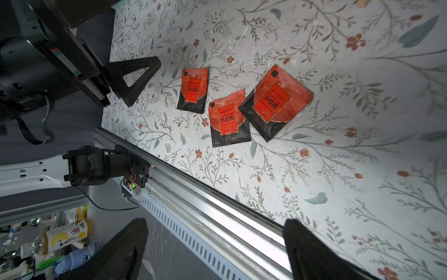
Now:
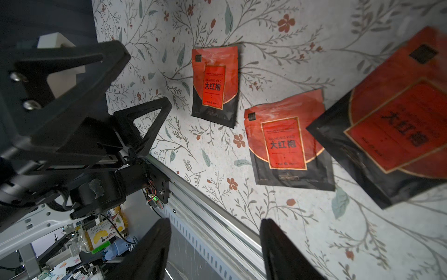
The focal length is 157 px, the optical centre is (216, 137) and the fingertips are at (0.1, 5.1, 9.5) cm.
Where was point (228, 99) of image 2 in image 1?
[200, 96]
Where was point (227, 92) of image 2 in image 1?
[200, 92]
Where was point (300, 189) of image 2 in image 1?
[235, 145]
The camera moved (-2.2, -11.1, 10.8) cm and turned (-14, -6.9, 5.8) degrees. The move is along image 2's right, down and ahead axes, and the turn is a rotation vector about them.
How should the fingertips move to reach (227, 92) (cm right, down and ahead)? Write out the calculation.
Same point in image 1: (200, 92)
Lens distortion: small, but non-square pixels can throw off triangulation
Estimated depth ≈ 19.7 cm
Right of the camera ≈ 1.4 cm
Down from the camera ≈ -5.3 cm
From the fingertips = (right, down, depth) − fingertips = (1.4, -5.3, 19.7) − (0.1, 5.1, 9.5) = (1.3, -10.4, 10.2) cm
Between the fingers? no
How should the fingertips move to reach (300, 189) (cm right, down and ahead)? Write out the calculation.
Same point in image 1: (235, 145)
Lens distortion: small
Without the rotation = (235, 145) rotated by (14, 6.9, -5.8) degrees = (254, 103)
Shift in y = 103 − 189 = -86 px
Pixels from centre = 103 − 137 = -34 px
Depth = (focal length × move down − pixels from centre × move ahead) / shift = (157 × (-11.1) − (-34) × 10.8) / (-86) = (-1742.7 − (-367.2)) / (-86) = -1375.5 / (-86) = 16.0 cm
Right of the camera ≈ 8.6 cm
Down from the camera ≈ 5.0 cm
From the fingertips = (right, down, depth) − fingertips = (8.6, 5.0, 16.0) − (0.1, 5.1, 9.5) = (8.5, -0.1, 6.5) cm
Between the fingers? no
